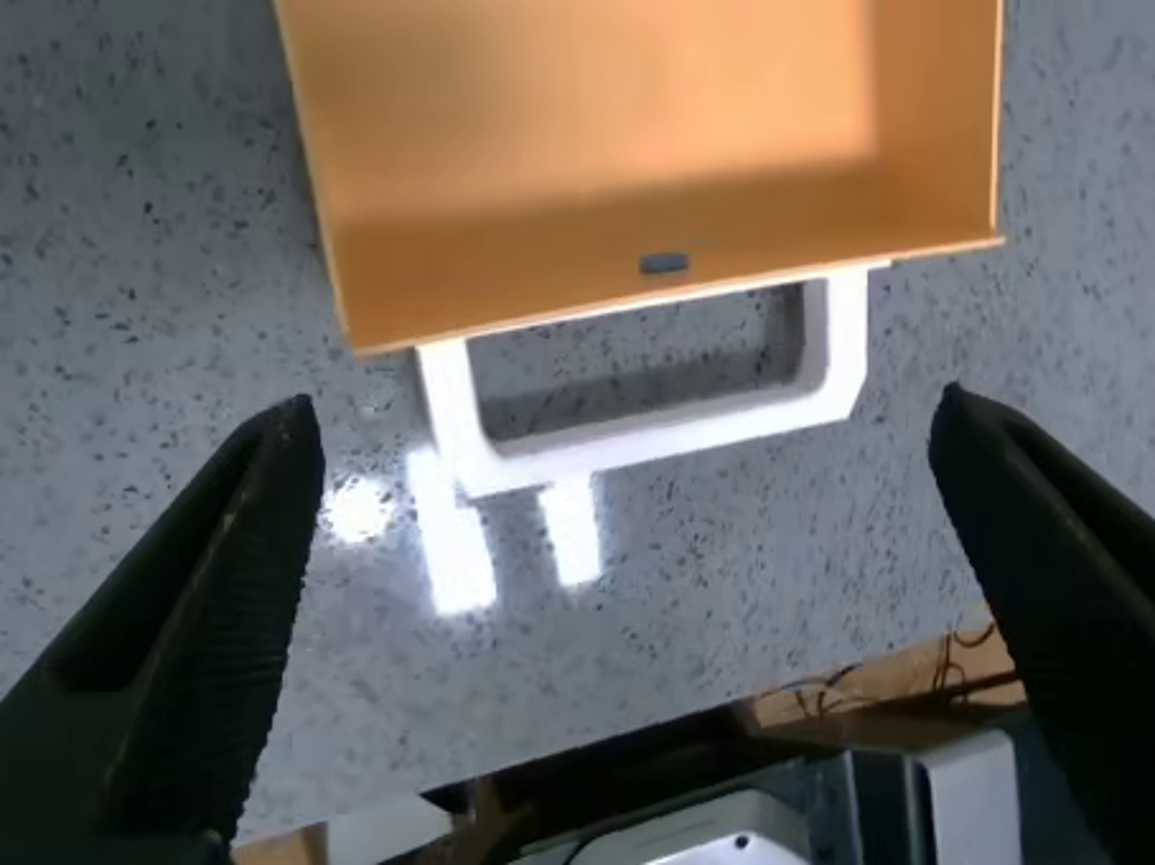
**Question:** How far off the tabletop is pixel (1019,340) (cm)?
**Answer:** 0.0 centimeters

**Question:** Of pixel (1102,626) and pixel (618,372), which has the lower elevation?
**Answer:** pixel (618,372)

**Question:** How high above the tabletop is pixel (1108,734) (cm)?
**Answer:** 21.8 centimeters

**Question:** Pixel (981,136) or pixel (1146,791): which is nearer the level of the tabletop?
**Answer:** pixel (981,136)

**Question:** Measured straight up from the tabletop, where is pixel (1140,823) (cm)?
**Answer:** 22.4 centimeters

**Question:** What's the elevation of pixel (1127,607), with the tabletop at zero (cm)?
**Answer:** 21.7 centimeters

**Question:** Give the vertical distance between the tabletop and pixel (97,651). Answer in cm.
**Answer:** 19.6 centimeters

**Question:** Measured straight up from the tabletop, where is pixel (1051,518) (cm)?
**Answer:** 20.4 centimeters

